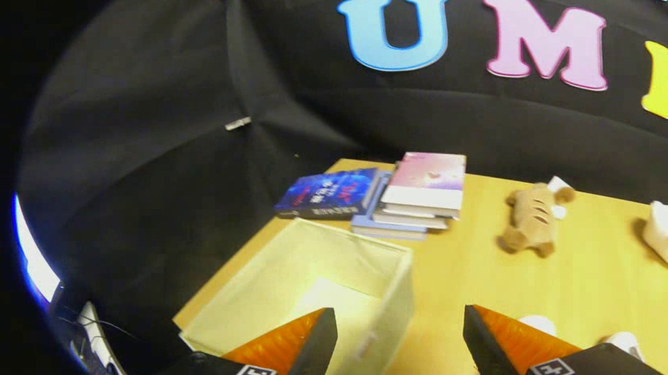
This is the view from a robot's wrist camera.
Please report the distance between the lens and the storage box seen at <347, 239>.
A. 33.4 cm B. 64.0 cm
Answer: A. 33.4 cm
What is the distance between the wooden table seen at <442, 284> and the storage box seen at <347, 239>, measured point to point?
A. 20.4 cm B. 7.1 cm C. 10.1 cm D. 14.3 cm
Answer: A. 20.4 cm
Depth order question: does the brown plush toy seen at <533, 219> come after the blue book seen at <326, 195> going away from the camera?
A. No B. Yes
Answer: A. No
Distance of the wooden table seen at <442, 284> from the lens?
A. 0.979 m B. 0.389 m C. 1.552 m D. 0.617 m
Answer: B. 0.389 m
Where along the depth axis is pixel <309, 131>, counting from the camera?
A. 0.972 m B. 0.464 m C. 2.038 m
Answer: A. 0.972 m
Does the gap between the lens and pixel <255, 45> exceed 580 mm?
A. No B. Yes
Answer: B. Yes
